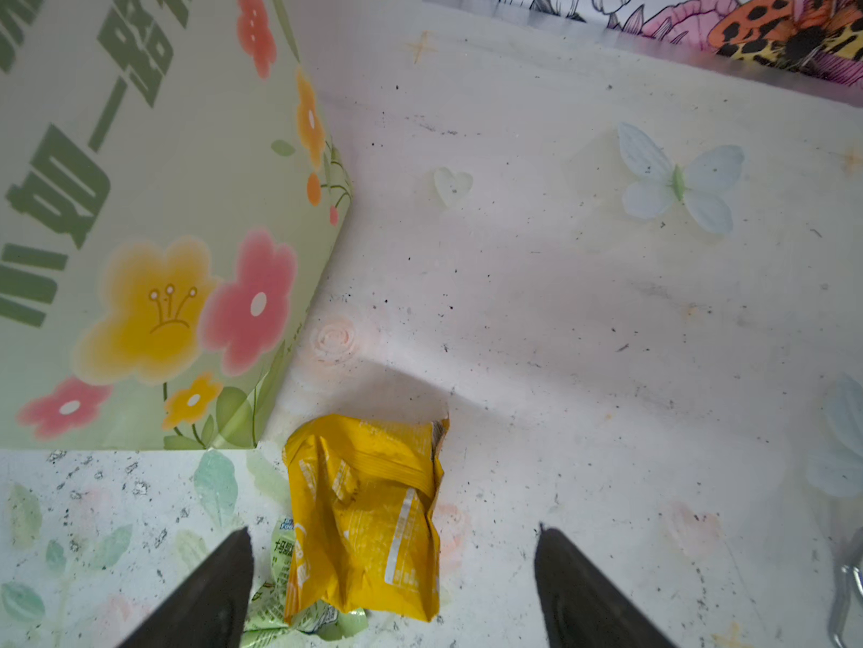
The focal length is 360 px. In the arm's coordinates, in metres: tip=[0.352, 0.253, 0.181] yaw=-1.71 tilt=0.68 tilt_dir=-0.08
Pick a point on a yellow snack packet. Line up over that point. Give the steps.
Yellow snack packet: pixel (367, 471)
Spot straight below the gripper: (399, 488)
Offset right in the picture: about -0.018 m
Offset up in the picture: about 0.008 m
Picture right, in the arm's axes = (cos(yaw), sin(yaw)) = (cos(-1.71), sin(-1.71)) = (-0.139, -0.990)
Picture up, in the arm's axes = (-sin(yaw), cos(yaw)) = (0.990, -0.139)
Move = offset right * picture right + offset up * picture up = -0.018 * (-0.139, -0.990) + 0.008 * (0.990, -0.139) = (0.010, 0.017) m
Target = tip + move = (0.352, 0.253) + (0.010, 0.017) = (0.362, 0.270) m
Distance to move = sqrt(0.010^2 + 0.017^2) = 0.01972 m
Lined up to begin with (within 0.02 m)? 0.01972 < 0.02, so yes
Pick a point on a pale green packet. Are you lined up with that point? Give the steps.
Pale green packet: pixel (320, 619)
Spot straight below the gripper: (399, 488)
Offset right in the picture: about -0.051 m
Offset up in the picture: about -0.080 m
Picture right, in the arm's axes = (cos(yaw), sin(yaw)) = (cos(-1.71), sin(-1.71)) = (-0.139, -0.990)
Picture up, in the arm's axes = (-sin(yaw), cos(yaw)) = (0.990, -0.139)
Move = offset right * picture right + offset up * picture up = -0.051 * (-0.139, -0.990) + (-0.080) * (0.990, -0.139) = (-0.072, 0.062) m
Target = tip + move = (0.352, 0.253) + (-0.072, 0.062) = (0.280, 0.315) m
Distance to move = sqrt((-0.072)^2 + 0.062^2) = 0.095 m
Lined up (within 0.02 m)? 0.095 >= 0.02, so no
